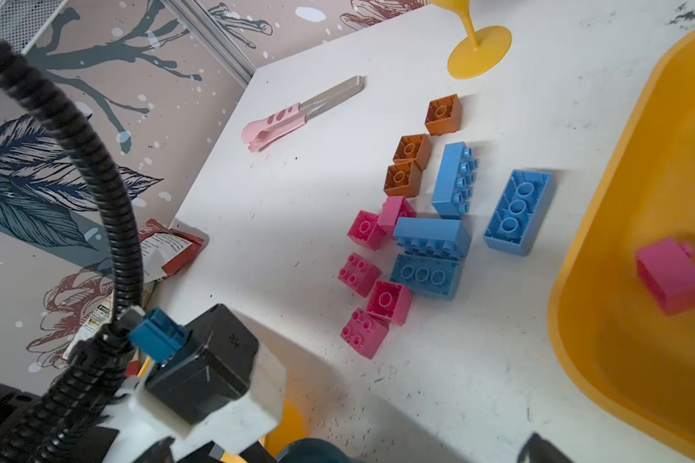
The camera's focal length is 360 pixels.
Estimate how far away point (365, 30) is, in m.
0.612
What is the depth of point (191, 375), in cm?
12.9
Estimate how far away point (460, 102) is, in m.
0.407
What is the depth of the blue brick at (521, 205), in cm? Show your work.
Real size: about 7.1 cm
Edges: (503, 251), (536, 171)
Size in pixels = sqrt((536 - 503)^2 + (251 - 171)^2) = 87 px
Depth = focal length * real size / size in pixels = 360 * 7.1 / 87 = 29.4 cm
